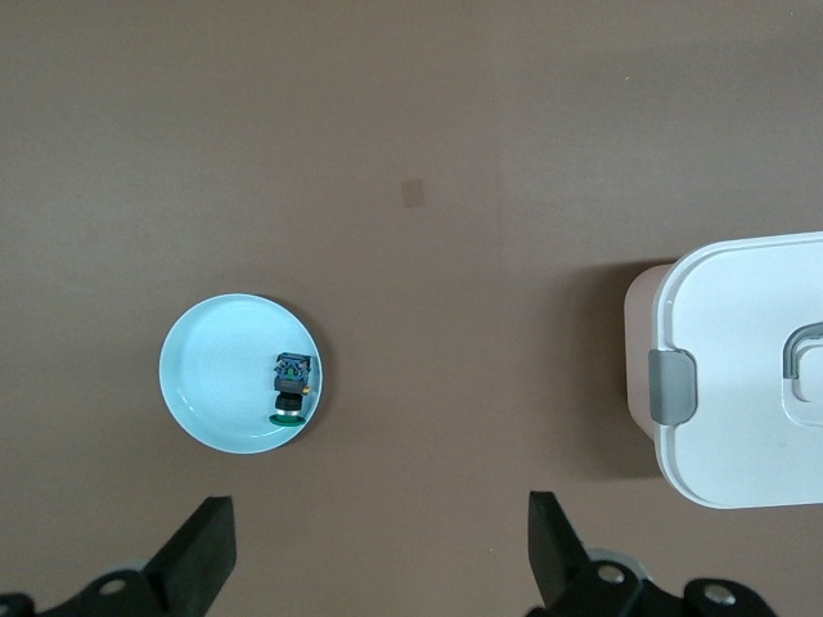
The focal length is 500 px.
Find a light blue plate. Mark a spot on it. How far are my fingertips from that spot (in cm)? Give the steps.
Where the fingertips would meet: at (384, 502), depth ~ 16.4 cm
Light blue plate: at (224, 346), depth ~ 57.4 cm
Forward = object depth - fingertip depth = 57.4 - 16.4 = 41.0 cm
Right of the fingertips ~ -21.0 cm
Down from the fingertips ~ -2.5 cm
Total distance = sqrt(forward**2 + right**2 + down**2) = sqrt(41.0**2 + (-21.0)**2 + (-2.5)**2) = 46.1 cm
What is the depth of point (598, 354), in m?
0.572
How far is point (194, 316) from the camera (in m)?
0.562
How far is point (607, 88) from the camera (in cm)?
53.9
